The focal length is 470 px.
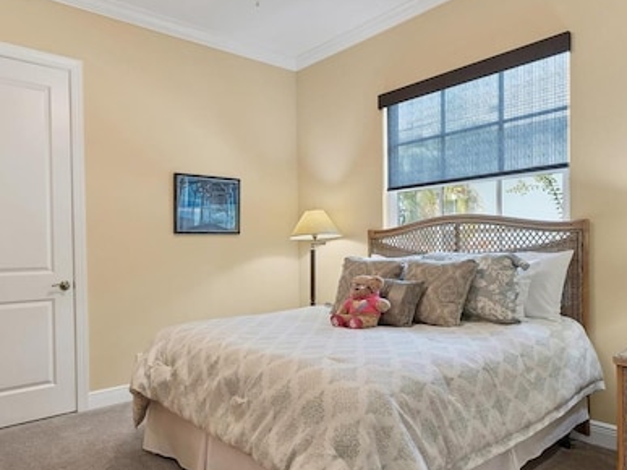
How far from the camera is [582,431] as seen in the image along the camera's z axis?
9.52 ft

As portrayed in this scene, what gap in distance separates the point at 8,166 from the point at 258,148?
214cm

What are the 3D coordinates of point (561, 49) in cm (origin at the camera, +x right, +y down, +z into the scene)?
(139, -106, 308)

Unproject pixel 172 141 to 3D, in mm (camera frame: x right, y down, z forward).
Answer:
(-1137, -741, 3669)

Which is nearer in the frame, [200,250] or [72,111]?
[72,111]

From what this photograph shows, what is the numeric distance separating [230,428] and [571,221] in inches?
91.0

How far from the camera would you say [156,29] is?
358 centimetres

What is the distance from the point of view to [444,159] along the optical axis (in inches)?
145

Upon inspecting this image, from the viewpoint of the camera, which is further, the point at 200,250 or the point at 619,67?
the point at 200,250

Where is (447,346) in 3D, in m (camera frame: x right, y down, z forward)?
(0.55, 0.47, 2.10)

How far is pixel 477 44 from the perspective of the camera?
3.47 metres

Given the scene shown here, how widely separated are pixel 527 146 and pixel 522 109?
243 mm

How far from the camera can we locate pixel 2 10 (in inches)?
111

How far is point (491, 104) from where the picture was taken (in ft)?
11.3

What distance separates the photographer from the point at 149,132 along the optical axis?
353cm

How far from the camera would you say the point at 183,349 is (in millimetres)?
2208

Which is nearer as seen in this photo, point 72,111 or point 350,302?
point 350,302

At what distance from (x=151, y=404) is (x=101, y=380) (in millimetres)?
993

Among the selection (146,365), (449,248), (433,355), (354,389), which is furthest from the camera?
(449,248)

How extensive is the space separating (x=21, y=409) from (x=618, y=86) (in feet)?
13.2

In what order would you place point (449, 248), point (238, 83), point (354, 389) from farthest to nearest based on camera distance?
point (238, 83) → point (449, 248) → point (354, 389)

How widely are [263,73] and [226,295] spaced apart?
2061mm

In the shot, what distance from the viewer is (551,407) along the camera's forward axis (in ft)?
7.76
